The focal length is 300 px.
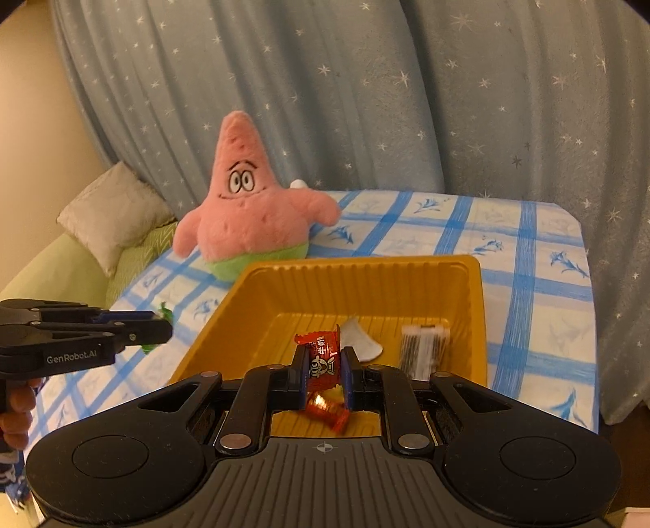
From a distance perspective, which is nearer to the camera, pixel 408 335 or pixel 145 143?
pixel 408 335

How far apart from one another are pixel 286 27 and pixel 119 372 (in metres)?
0.760

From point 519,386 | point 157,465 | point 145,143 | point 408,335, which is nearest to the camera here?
point 157,465

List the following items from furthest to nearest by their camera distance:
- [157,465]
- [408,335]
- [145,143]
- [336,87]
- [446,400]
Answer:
[145,143] → [336,87] → [408,335] → [446,400] → [157,465]

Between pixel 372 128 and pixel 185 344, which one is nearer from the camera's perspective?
pixel 185 344

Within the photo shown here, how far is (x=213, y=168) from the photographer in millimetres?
401

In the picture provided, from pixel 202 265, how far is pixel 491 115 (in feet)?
2.042

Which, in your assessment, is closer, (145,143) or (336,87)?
(336,87)

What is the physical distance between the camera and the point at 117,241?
1023 millimetres

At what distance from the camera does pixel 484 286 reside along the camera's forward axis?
1.076ft

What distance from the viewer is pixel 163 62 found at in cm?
65.6

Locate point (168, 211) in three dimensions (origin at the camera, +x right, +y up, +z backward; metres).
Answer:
(-0.694, 0.311, -1.208)

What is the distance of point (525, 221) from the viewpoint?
394 mm

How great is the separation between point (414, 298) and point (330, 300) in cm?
9.8

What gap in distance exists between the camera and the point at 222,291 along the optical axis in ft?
1.559

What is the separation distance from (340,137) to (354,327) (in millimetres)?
536

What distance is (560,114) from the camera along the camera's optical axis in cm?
33.0

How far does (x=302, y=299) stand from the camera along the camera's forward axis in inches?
14.53

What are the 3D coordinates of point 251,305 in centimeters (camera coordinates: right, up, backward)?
(-8.8, -3.0, -36.2)

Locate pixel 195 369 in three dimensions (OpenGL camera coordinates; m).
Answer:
(-0.130, -0.090, -0.279)

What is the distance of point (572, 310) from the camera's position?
0.837ft

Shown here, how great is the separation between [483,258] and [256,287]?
297mm

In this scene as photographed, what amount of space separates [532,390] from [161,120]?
3.882ft
